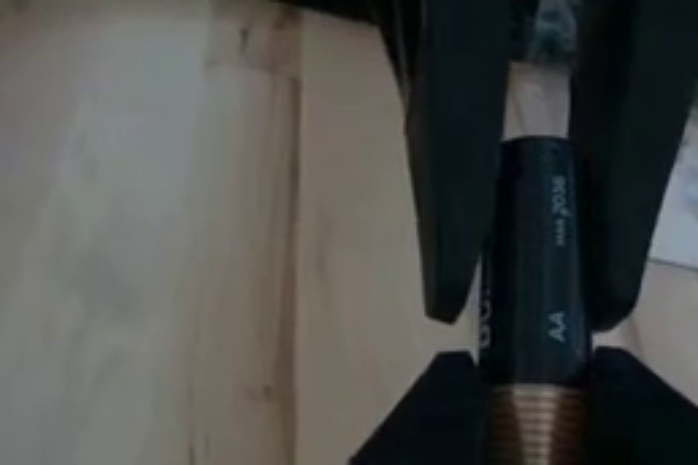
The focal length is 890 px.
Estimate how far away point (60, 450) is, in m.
0.250
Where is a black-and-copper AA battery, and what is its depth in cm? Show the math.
Location: (537, 341)
Edge pixels: (482, 340), (588, 340)
Size in the image = 588 - 482 = 106 px
Physical size ≈ 1.2 cm
Depth = focal length * physical size / size in the image = 890 * 1.2 / 106 = 10.1 cm
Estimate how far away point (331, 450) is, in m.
0.281
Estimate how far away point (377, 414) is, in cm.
29.7
